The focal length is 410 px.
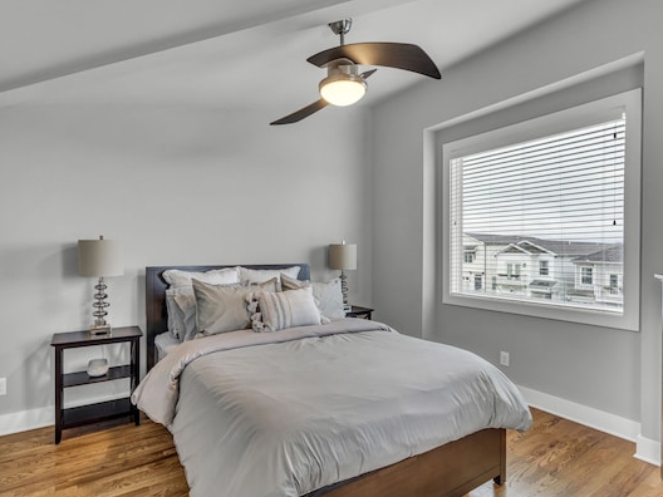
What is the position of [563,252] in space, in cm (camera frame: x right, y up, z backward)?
(179, -3, -326)

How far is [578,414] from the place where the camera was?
3.12 meters

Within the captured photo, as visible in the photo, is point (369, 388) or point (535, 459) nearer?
point (369, 388)

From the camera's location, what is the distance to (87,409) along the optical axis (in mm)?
3014

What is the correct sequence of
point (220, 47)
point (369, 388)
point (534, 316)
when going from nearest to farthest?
point (369, 388) → point (220, 47) → point (534, 316)

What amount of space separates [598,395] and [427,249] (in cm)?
185

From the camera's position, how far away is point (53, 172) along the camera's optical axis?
120 inches

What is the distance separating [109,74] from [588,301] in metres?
3.58

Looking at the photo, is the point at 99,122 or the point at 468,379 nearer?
the point at 468,379

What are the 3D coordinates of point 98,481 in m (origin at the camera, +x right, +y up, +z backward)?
(-1.32, -1.32, -2.28)

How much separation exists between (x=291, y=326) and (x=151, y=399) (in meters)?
1.01

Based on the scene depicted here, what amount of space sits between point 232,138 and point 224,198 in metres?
0.57

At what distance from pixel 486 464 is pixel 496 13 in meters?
2.81

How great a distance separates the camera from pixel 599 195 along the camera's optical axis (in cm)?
302

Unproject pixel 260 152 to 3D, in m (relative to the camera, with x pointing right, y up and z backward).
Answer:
(-0.69, 0.93, -3.98)

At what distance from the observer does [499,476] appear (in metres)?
2.28

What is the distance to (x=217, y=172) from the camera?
12.3 feet

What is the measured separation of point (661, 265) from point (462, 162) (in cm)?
191

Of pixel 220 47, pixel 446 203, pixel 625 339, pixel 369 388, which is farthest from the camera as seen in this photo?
pixel 446 203

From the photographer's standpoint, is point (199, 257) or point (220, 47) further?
point (199, 257)

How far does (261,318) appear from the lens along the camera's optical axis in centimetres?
292

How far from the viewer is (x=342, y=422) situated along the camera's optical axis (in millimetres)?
1625

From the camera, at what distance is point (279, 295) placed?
9.91 ft
